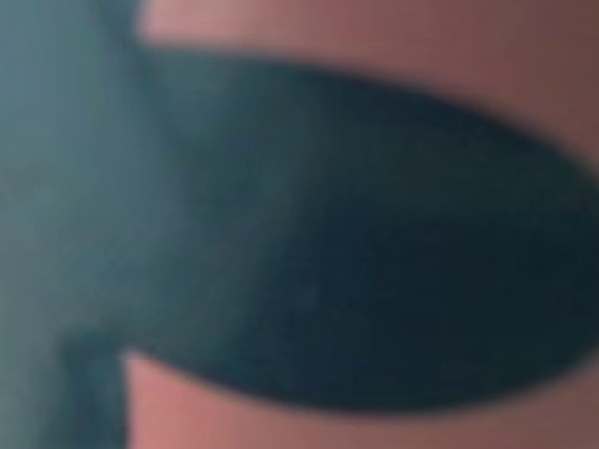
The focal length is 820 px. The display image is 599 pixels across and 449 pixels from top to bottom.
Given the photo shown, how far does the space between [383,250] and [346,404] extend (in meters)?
0.01

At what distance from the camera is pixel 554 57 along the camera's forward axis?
0.211 ft

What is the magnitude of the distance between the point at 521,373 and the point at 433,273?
0.037 ft

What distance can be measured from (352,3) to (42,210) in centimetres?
2.9

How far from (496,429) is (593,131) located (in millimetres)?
24

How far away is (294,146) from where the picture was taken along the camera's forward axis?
0.06m

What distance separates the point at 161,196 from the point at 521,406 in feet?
0.11

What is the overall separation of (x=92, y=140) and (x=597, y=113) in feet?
0.13

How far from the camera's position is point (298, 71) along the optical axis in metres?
0.06

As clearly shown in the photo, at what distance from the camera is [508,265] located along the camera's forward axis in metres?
0.07

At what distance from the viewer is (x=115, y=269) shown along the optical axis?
2.55 inches

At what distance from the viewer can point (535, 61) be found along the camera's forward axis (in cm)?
6.4

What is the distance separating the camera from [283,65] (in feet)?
0.20

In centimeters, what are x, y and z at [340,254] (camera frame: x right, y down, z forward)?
(0.3, 0.2, 6.5)

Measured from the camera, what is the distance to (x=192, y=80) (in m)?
0.06

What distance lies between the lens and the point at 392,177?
65mm

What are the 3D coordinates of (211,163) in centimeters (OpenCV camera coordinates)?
(-0.7, -0.5, 6.4)

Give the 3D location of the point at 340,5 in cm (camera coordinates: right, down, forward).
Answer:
(0.3, -1.6, 6.2)
